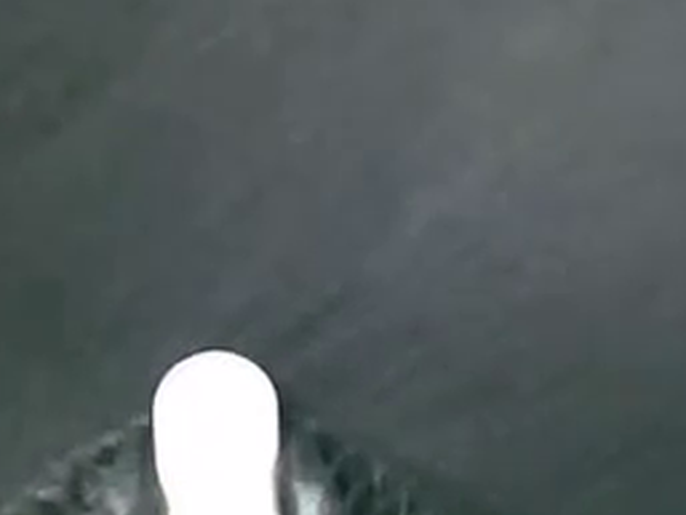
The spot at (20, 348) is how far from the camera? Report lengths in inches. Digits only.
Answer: 5
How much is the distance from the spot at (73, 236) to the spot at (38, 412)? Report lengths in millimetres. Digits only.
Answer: 19
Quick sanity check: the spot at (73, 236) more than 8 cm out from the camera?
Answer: Yes
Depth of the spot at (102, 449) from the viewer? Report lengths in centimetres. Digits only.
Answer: 12
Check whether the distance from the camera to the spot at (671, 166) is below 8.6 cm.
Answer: No
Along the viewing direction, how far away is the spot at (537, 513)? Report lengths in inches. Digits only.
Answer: 5
